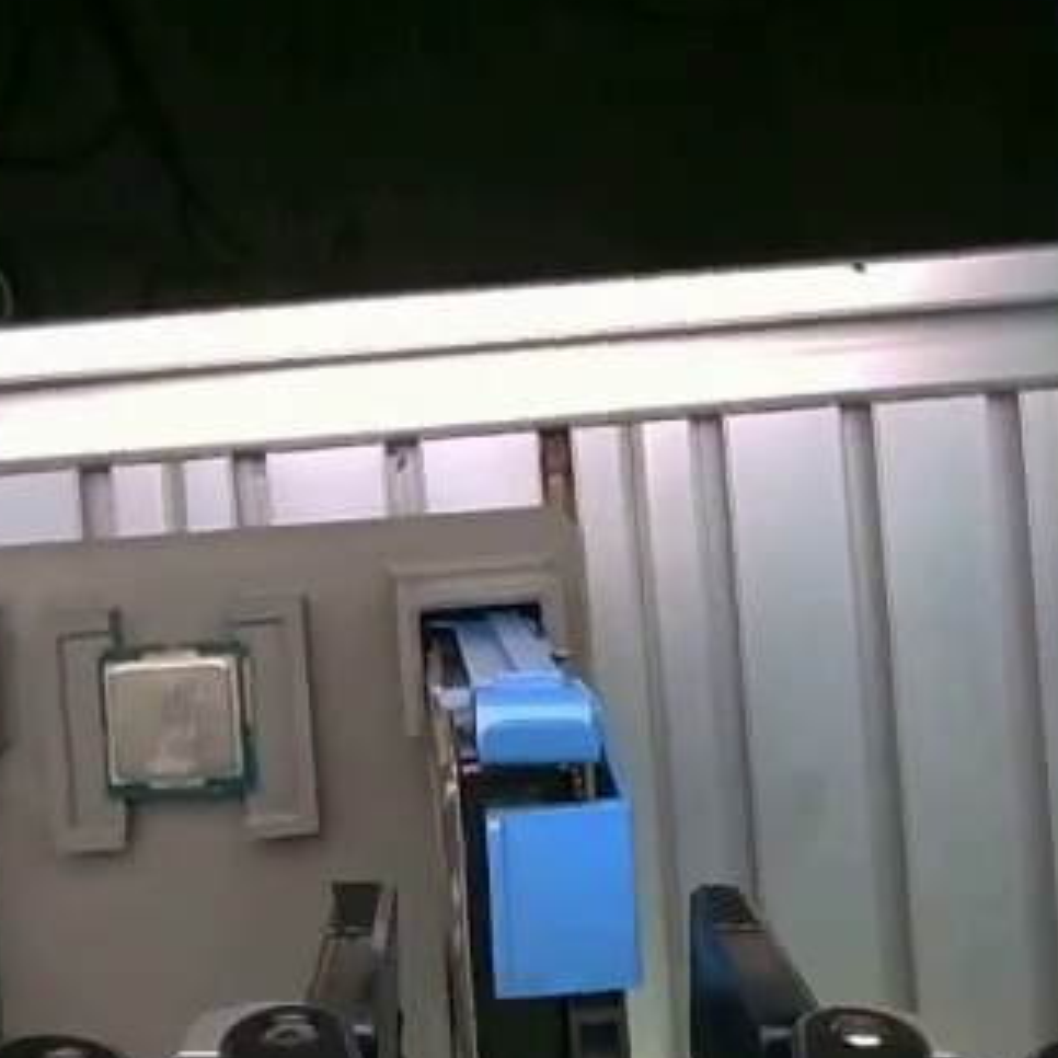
1. How far back from the lens is the processor chip? I need it in centimetres. Reply in plain English.
It's about 31.6 cm away.
2. In the real world, how wide is the processor chip? I need it in centimetres. Reply in plain English.
It's about 3.4 cm across.
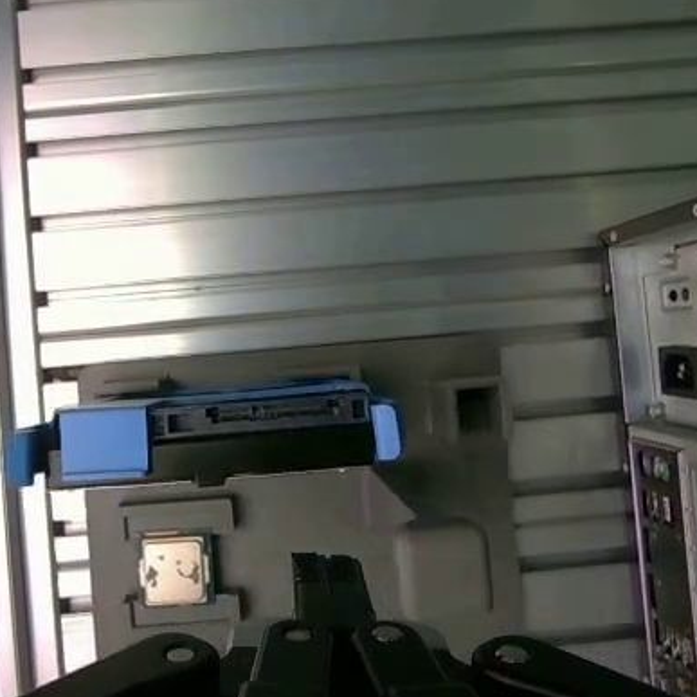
3. How far back from the lens is the processor chip? I need it in centimetres. Reply in plain English.
It's about 34.8 cm away.
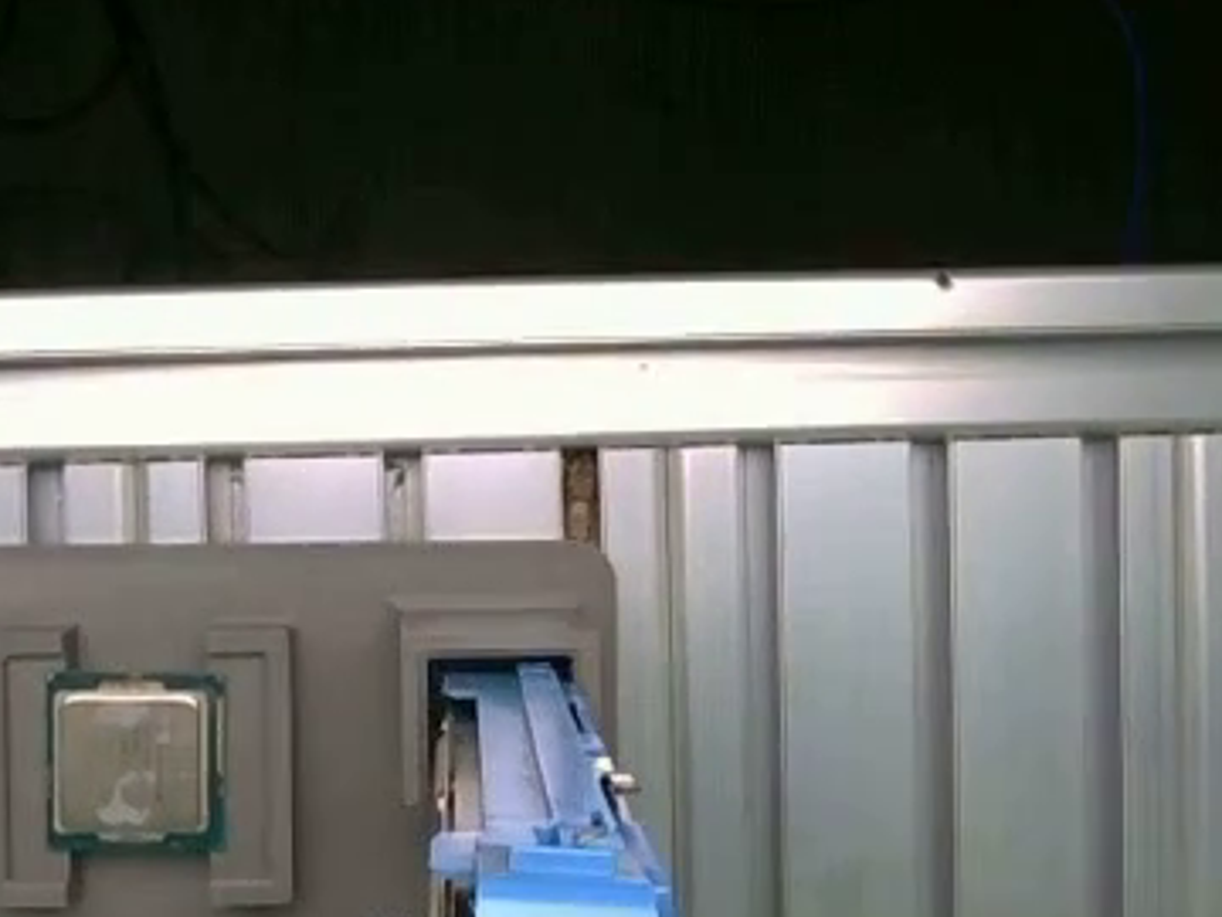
4. How far back from the lens is the processor chip? I need it in centimetres. Reply in plain English.
It's about 28.1 cm away.
